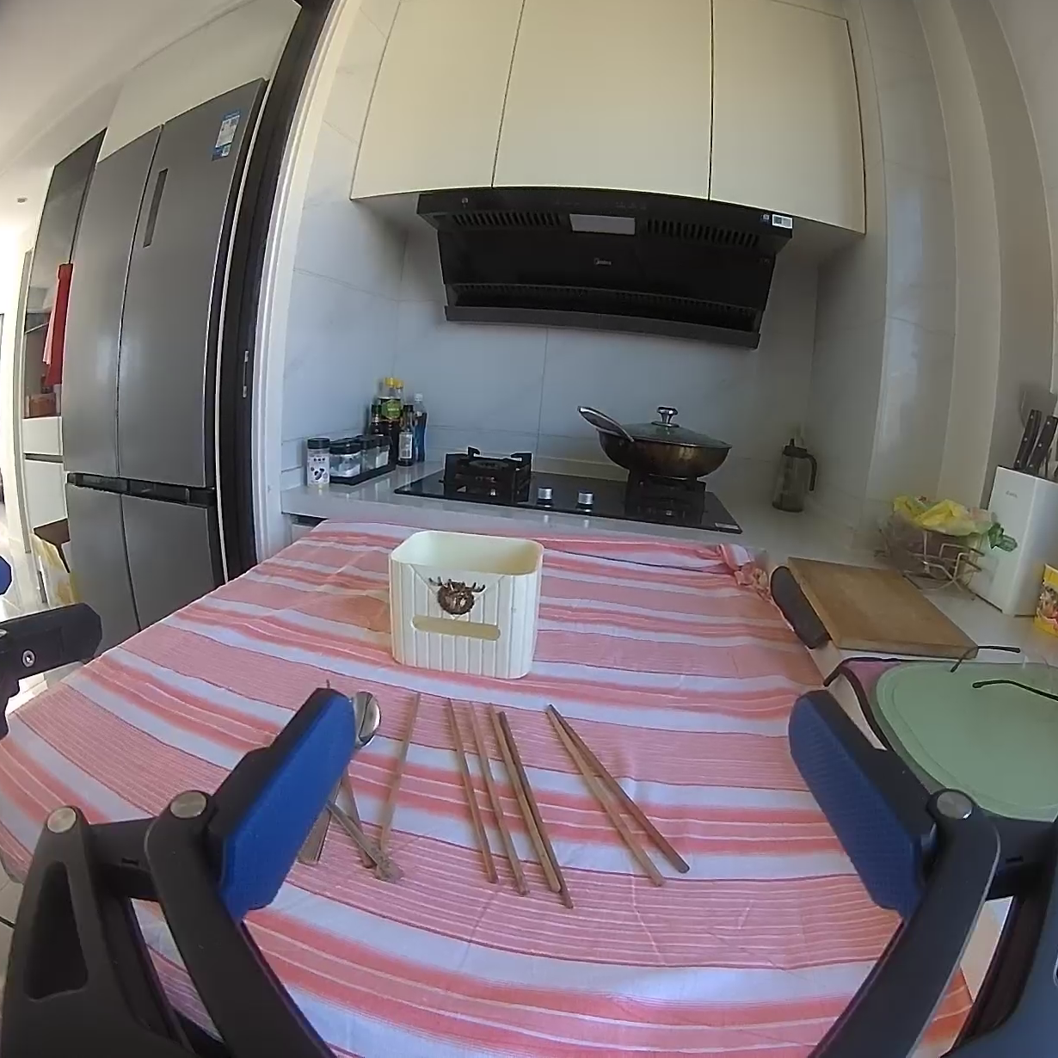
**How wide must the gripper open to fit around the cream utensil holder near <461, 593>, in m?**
Approx. 0.162 metres

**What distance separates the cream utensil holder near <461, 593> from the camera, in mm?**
Approx. 538 millimetres

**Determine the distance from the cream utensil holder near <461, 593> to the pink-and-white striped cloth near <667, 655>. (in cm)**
Approx. 27.2 centimetres

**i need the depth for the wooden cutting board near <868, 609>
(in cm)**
Approx. 64.0 centimetres

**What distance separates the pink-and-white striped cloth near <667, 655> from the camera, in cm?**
Approx. 64.3 centimetres

